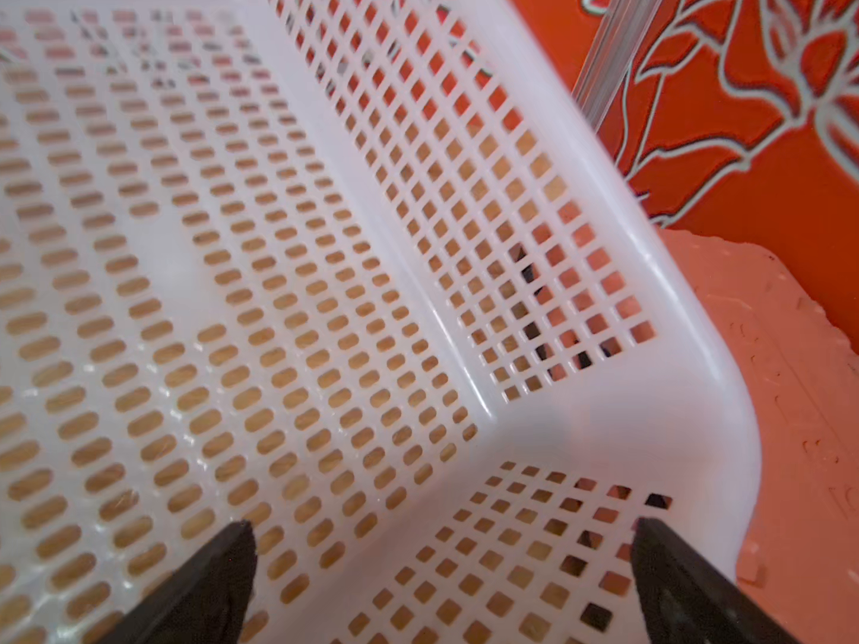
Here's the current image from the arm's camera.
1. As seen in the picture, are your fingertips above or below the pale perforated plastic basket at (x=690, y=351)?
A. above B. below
B
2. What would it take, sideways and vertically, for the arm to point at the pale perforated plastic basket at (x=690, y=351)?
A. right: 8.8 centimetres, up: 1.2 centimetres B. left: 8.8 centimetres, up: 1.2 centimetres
A
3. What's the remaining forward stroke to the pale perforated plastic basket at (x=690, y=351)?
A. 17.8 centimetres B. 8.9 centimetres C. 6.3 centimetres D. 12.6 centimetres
C
